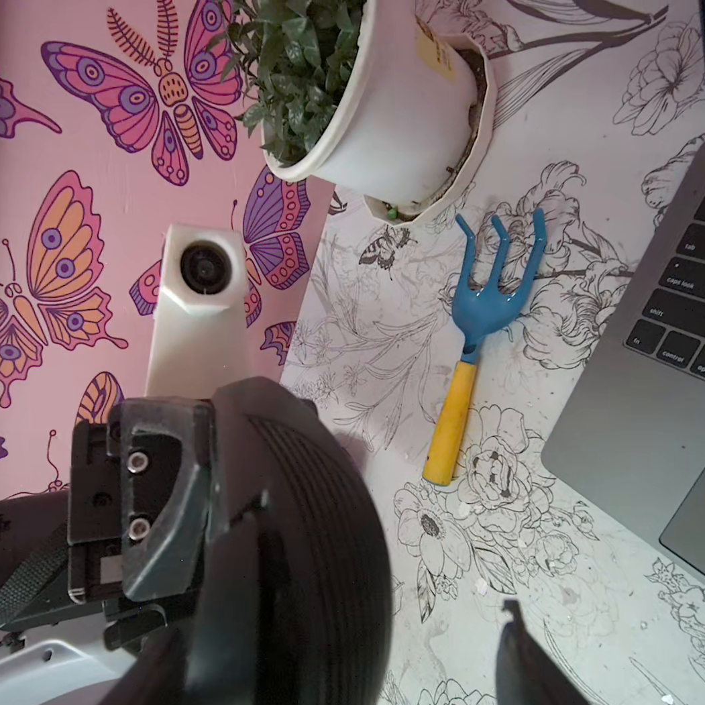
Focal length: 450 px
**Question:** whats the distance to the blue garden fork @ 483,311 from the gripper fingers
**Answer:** Distance is 12.9 inches.

